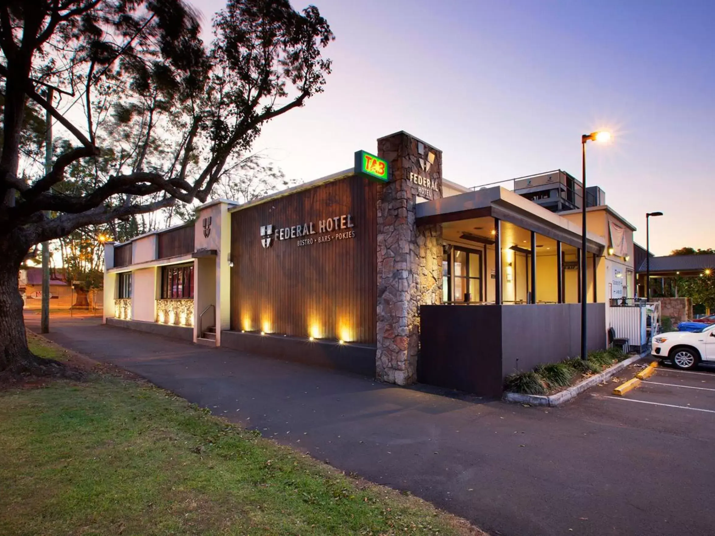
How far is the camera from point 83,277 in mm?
43216

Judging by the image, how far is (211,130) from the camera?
31.9 feet

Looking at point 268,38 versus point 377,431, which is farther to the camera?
point 268,38

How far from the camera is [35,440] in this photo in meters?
5.21

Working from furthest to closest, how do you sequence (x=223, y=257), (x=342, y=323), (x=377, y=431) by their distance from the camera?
(x=223, y=257) → (x=342, y=323) → (x=377, y=431)

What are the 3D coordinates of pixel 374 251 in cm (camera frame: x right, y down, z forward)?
(43, -41, 1007)

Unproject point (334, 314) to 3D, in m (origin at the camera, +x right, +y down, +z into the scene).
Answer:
(-0.59, 1.25, 11.13)

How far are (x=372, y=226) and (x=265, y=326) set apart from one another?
226 inches

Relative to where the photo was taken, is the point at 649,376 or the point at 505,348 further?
the point at 649,376

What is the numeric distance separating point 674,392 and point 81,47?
1465 centimetres

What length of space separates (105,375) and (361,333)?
19.5 feet

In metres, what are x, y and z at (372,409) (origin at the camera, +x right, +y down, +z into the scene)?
(0.27, 2.45, 7.21)

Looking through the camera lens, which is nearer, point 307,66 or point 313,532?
point 313,532

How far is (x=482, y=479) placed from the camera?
4.46 m

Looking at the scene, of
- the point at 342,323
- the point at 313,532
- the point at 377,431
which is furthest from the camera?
the point at 342,323

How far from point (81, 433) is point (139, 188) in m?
5.56

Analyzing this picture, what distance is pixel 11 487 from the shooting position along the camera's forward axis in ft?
13.0

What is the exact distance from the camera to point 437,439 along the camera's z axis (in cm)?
571

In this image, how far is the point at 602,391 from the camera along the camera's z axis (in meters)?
8.63

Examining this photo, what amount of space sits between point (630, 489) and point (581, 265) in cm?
842

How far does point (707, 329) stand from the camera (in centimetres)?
1079

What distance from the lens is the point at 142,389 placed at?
841 centimetres

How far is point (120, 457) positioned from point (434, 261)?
23.7 feet
